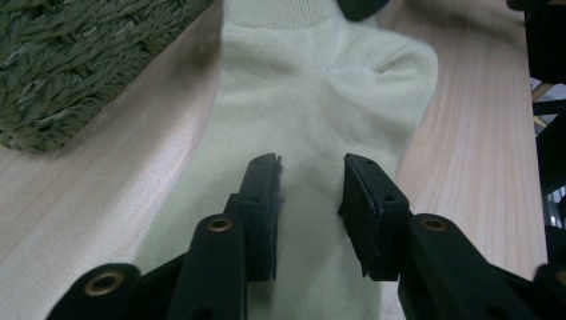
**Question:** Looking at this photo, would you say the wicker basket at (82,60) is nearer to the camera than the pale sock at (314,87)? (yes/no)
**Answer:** yes

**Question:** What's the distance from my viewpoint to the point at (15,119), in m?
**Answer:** Somewhere near 0.082 m.

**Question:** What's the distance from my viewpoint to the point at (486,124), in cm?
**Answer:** Close to 16.3 cm.

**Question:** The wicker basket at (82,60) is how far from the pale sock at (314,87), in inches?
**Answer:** Around 3.4 in, point to point.

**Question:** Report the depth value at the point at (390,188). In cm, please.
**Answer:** Somewhere near 7.6 cm.

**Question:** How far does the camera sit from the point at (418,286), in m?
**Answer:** Somewhere near 0.062 m.

